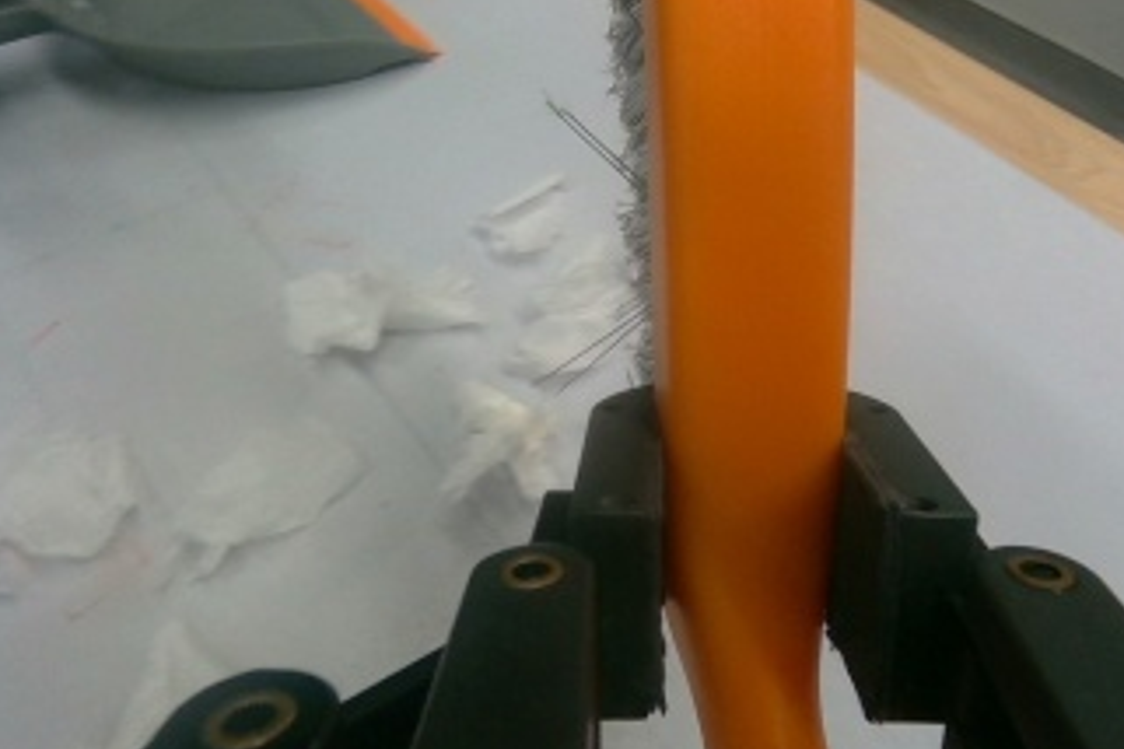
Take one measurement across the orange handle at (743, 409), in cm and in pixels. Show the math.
Real size ≈ 2.1 cm
Edges: (660, 409), (842, 409)
Size in pixels = 842 − 660 = 182 px
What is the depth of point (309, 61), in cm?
36.9
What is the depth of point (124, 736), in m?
0.197
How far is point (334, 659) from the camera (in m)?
0.213
